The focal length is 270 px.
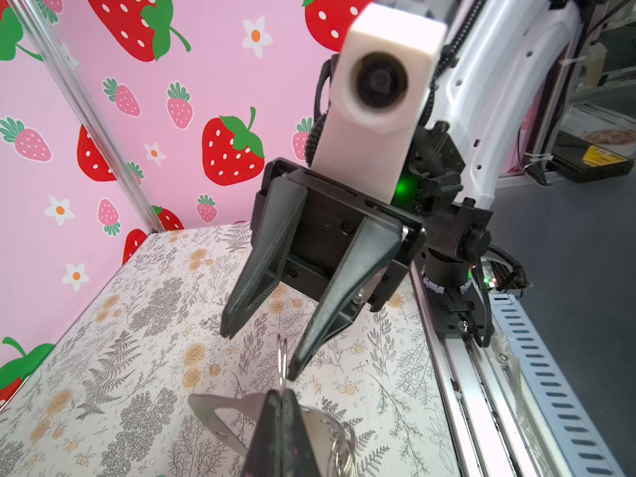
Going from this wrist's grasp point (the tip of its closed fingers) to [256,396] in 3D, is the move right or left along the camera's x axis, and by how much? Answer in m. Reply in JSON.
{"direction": "left", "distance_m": 0.074}

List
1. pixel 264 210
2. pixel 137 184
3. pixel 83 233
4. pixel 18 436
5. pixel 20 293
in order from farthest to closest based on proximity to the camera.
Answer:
pixel 137 184 → pixel 83 233 → pixel 20 293 → pixel 18 436 → pixel 264 210

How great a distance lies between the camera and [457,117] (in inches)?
10.69

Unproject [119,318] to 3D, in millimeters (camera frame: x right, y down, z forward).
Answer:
(-426, 161, 512)

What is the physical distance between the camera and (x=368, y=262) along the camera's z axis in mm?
128

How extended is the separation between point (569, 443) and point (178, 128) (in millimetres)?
845

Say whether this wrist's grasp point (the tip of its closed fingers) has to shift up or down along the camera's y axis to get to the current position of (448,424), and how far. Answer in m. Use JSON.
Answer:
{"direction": "down", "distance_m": 0.148}

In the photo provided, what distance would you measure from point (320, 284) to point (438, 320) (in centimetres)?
30.8

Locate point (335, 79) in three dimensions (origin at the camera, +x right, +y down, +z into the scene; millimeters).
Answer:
(6, -59, 110)

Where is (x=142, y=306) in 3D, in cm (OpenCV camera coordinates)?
(-38.7, 14.0, 53.4)

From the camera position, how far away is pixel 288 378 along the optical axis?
97 millimetres

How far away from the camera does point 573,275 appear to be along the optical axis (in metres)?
0.456

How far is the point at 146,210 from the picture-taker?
0.780 metres

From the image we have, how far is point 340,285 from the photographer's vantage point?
11.8 cm

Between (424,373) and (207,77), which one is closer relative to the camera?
(424,373)

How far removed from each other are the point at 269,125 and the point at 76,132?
49.4cm

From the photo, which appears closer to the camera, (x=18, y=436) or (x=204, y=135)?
(x=18, y=436)

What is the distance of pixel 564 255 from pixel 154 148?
0.900m

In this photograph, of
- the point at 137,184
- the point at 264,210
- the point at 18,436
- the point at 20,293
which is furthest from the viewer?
the point at 137,184

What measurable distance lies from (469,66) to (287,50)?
0.414m

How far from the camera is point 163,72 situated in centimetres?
58.6

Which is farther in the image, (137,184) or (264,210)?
(137,184)

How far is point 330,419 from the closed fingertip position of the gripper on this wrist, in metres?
0.280

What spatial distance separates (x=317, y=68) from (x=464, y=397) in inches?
23.24

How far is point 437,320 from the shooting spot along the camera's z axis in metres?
0.414

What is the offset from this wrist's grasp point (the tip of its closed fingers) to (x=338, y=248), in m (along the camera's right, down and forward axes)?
(0.025, -0.049, 0.071)

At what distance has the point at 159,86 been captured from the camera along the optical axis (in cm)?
60.1
